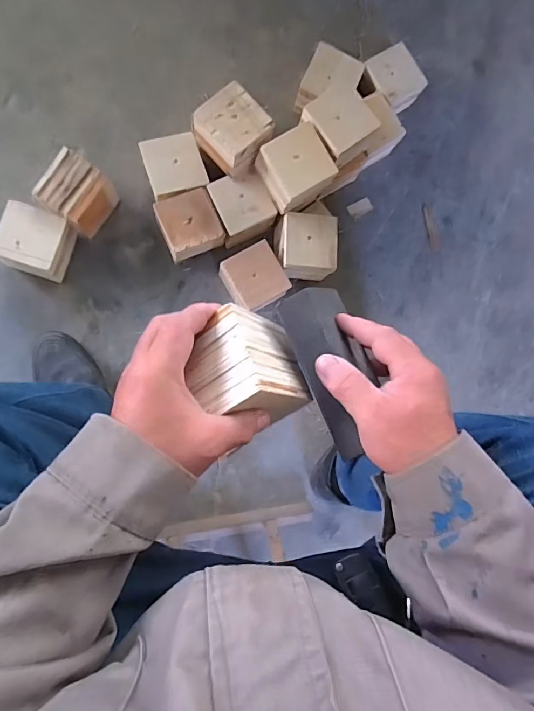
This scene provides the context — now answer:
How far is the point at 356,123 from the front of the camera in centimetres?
66.9

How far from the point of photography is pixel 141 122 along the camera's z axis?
31.26 inches

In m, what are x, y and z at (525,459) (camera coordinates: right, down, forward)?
(0.238, 0.096, 0.397)

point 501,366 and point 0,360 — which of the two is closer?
point 0,360

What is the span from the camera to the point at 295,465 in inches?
30.28

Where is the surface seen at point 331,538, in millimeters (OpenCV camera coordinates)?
(115, 326, 765)

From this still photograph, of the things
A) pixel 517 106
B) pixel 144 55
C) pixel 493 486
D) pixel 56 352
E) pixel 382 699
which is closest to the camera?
pixel 382 699

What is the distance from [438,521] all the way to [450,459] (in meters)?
0.043

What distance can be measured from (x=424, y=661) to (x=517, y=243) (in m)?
0.871

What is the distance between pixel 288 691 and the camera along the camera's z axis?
21.0 cm

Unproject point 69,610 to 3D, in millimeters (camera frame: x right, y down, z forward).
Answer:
(-120, 155, 263)

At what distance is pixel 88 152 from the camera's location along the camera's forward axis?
0.775m

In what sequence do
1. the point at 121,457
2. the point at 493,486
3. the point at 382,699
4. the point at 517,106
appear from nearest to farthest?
the point at 382,699, the point at 121,457, the point at 493,486, the point at 517,106

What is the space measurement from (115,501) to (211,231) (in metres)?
0.544

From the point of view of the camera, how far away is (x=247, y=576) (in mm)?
255

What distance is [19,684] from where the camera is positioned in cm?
24.2

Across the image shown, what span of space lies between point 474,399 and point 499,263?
0.281 metres

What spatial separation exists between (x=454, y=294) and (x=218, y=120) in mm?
539

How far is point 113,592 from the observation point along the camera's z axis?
0.312 metres

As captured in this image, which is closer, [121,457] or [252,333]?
[121,457]

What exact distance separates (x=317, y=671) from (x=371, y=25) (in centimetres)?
106.1

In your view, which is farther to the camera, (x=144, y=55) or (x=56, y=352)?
(x=144, y=55)

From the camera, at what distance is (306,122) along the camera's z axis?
26.48 inches
